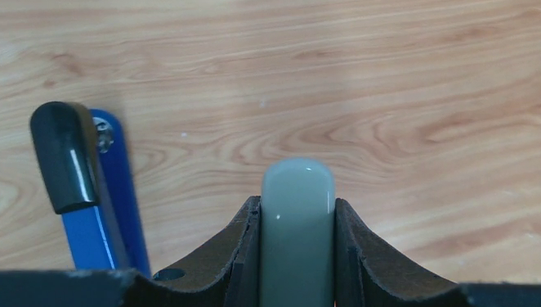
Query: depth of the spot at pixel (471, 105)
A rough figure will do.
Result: Measured from the camera, the spot at pixel (471, 105) is 0.29 m away.
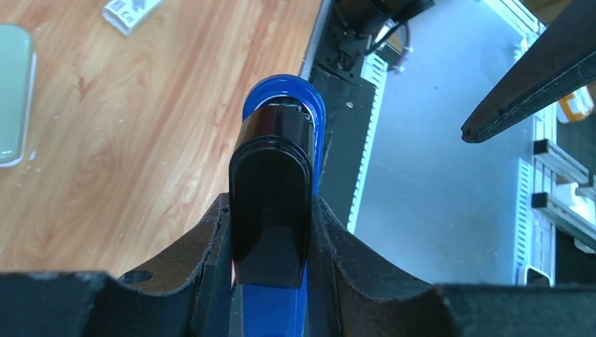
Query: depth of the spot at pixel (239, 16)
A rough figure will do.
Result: Measured from the camera, the spot at pixel (239, 16) is 0.44 m away.
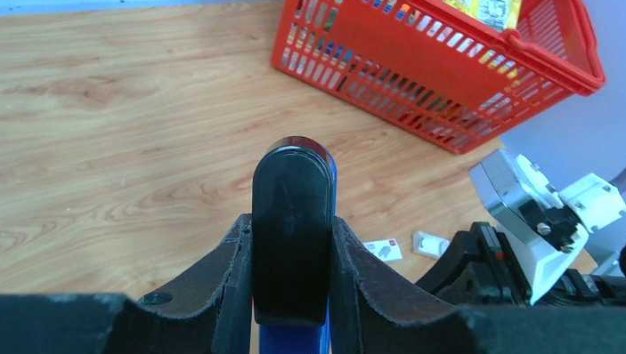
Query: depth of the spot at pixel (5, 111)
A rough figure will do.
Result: Measured from the camera, the spot at pixel (5, 111) is 0.44 m away.
